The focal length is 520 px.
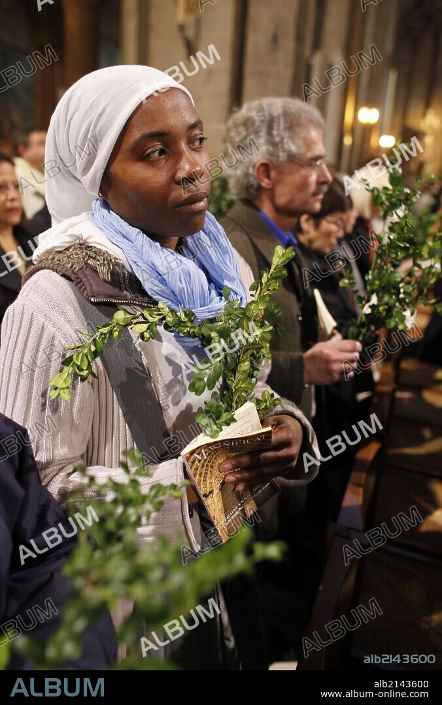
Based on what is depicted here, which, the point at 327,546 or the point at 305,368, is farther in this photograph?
the point at 305,368

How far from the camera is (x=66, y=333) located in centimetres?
104

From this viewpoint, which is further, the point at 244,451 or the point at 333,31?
the point at 333,31

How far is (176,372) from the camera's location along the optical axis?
1235 millimetres

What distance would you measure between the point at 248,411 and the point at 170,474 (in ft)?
0.68

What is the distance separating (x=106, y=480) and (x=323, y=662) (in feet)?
2.15

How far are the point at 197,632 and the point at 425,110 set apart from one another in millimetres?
26371

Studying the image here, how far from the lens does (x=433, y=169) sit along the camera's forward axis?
24109 millimetres

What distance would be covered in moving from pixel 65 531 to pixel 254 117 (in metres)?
1.91

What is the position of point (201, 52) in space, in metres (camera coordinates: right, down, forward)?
(-0.19, -2.94, 5.11)

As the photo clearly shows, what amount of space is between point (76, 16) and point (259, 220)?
476 centimetres

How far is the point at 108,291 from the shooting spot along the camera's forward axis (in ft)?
3.59

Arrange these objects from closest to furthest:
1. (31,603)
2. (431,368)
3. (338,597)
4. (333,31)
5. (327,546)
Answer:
(31,603)
(338,597)
(327,546)
(431,368)
(333,31)

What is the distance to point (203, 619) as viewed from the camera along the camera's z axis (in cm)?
123

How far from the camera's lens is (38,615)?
0.82m

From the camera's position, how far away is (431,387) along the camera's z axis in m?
4.11

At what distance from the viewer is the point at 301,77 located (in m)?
6.18

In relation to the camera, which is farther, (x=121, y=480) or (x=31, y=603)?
(x=121, y=480)

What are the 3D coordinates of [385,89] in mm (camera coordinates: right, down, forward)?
(5848, -9348, 18578)

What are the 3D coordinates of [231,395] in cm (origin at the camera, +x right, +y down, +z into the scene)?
(2, 9, 115)

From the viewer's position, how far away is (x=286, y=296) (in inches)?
85.7

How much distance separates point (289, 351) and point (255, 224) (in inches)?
21.5

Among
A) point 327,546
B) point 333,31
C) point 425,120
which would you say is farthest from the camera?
point 425,120
